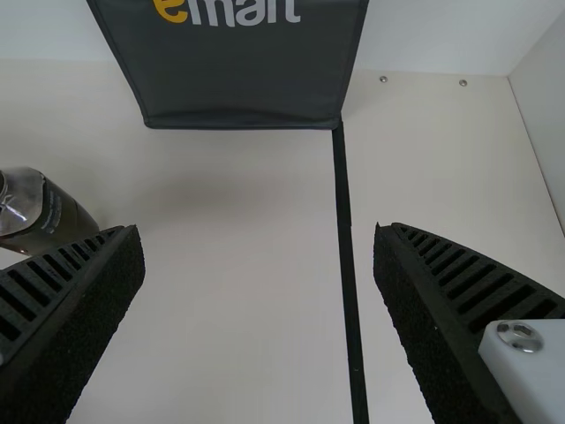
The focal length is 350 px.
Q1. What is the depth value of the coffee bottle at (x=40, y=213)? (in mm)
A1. 312

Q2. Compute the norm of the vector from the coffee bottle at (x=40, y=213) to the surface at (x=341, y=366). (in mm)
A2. 348

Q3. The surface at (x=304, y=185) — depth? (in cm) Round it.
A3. 50

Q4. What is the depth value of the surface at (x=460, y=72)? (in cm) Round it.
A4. 60

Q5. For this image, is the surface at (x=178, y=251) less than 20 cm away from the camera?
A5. no

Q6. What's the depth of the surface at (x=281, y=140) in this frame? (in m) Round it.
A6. 0.53

